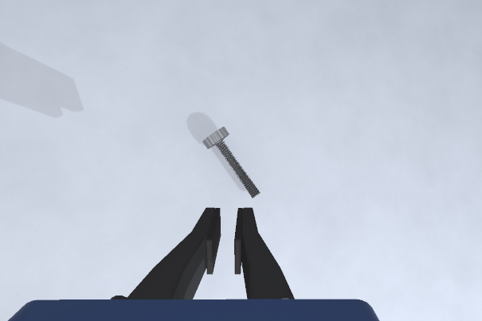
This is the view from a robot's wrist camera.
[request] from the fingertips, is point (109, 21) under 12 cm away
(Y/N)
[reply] N
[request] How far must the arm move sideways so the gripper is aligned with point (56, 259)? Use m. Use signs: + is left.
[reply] +0.112
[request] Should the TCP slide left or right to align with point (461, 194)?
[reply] right
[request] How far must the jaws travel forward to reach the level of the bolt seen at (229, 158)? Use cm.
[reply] 9.4
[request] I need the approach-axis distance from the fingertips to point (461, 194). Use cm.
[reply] 17.1
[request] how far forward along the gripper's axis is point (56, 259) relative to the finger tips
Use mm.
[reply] 47
